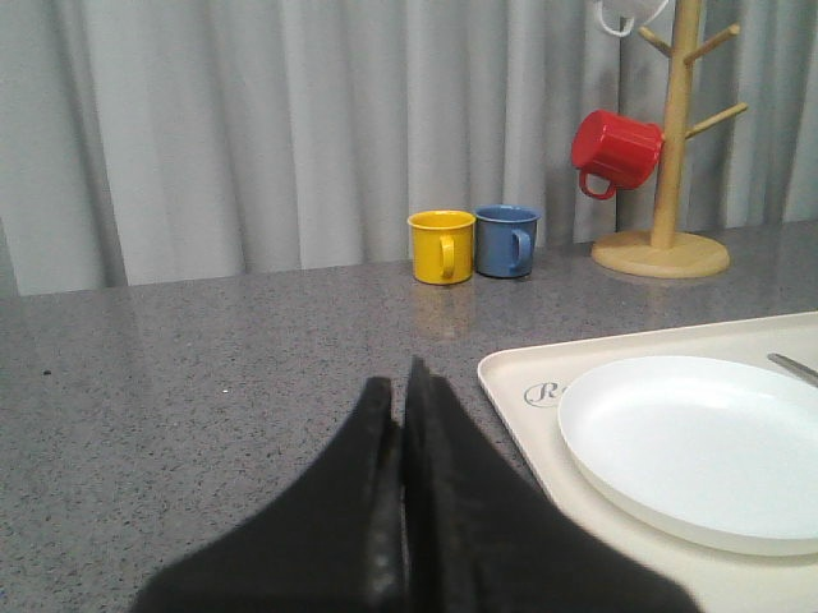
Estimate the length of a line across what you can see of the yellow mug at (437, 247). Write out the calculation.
Real span ≈ 6.5 cm
Edge pixels: (413, 247), (472, 247)
Apparent span = 472 − 413 = 59 px
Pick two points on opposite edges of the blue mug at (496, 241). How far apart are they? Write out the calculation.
Real span ≈ 6.7 cm
Edge pixels: (476, 241), (534, 241)
Apparent span = 534 − 476 = 58 px
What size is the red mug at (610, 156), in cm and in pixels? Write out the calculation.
Real span ≈ 8.9 cm
Edge pixels: (573, 146), (652, 168)
Apparent span = √((652 − 573)² + (168 − 146)²) = 82 px
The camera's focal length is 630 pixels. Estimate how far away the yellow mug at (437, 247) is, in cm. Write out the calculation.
Depth = focal length × real span ÷ apparent span = 630 × 6.5 ÷ 59 = 69.4 cm
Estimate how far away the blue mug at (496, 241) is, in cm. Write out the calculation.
Depth = focal length × real span ÷ apparent span = 630 × 6.7 ÷ 58 = 72.8 cm
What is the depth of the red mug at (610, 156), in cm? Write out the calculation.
Depth = focal length × real span ÷ apparent span = 630 × 8.9 ÷ 82 = 68.4 cm
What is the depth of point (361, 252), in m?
0.77
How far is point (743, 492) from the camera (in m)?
0.35
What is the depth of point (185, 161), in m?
0.70
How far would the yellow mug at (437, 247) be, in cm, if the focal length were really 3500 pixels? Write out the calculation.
Depth = focal length × real span ÷ apparent span = 3500 × 6.5 ÷ 59 = 385.6 cm
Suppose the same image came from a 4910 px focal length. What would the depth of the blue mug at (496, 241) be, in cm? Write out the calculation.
Depth = focal length × real span ÷ apparent span = 4910 × 6.7 ÷ 58 = 567.2 cm
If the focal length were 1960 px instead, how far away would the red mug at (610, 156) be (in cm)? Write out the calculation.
Depth = focal length × real span ÷ apparent span = 1960 × 8.9 ÷ 82 = 212.7 cm
